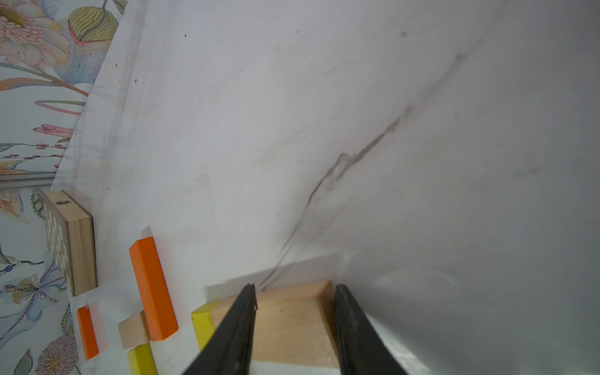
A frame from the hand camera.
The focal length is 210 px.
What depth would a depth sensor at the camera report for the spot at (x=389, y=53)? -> 7.8cm
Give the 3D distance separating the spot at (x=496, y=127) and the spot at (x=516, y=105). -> 0.7cm
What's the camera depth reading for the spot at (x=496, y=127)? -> 6.3cm
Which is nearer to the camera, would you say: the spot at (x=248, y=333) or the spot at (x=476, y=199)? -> the spot at (x=476, y=199)
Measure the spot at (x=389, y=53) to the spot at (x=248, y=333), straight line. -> 12.0cm
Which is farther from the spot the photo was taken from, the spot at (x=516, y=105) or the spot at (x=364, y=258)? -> the spot at (x=364, y=258)
